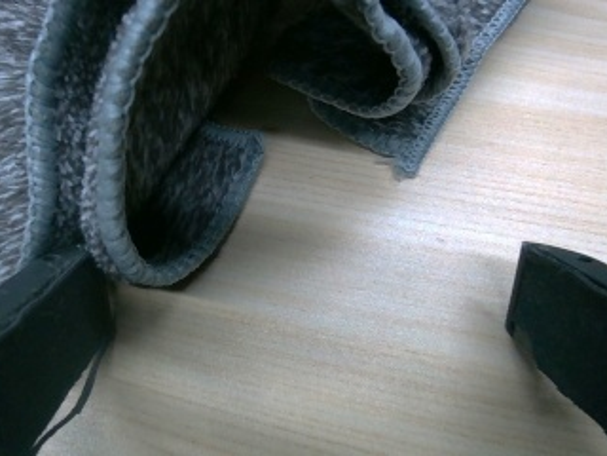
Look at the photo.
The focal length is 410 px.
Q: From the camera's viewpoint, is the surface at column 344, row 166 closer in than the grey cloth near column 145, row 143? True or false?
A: False.
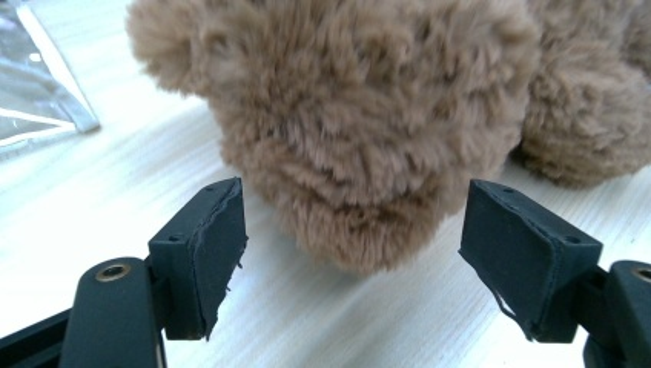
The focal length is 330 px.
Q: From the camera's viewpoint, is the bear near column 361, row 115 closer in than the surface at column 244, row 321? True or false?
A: True.
